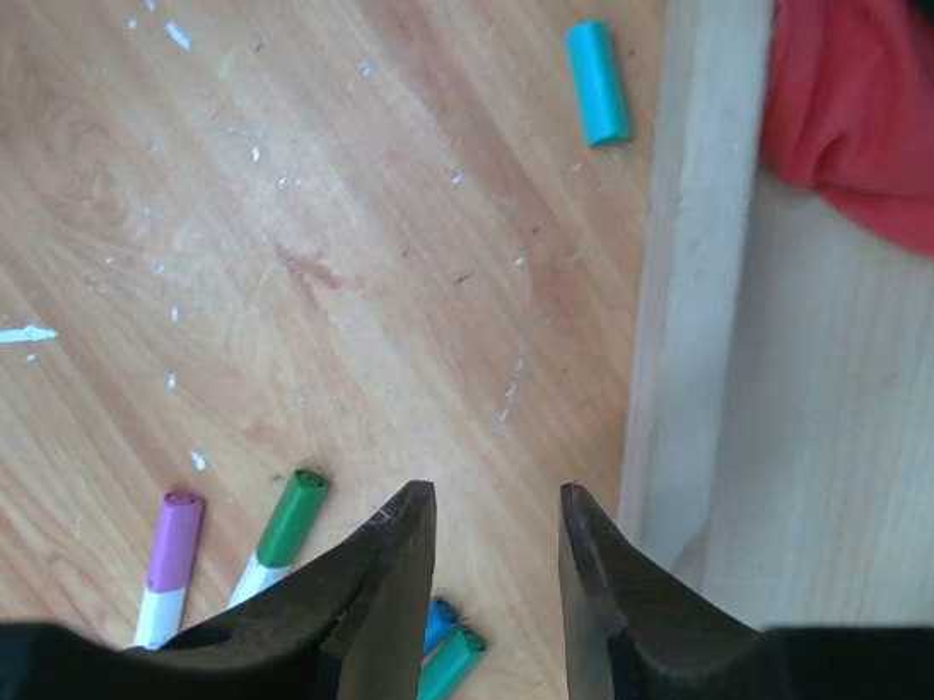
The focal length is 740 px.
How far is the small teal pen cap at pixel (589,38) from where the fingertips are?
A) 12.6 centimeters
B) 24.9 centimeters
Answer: A)
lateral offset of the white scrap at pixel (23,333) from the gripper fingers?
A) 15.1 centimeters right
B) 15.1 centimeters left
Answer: B)
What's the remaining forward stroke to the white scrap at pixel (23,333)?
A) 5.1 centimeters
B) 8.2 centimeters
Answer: B)
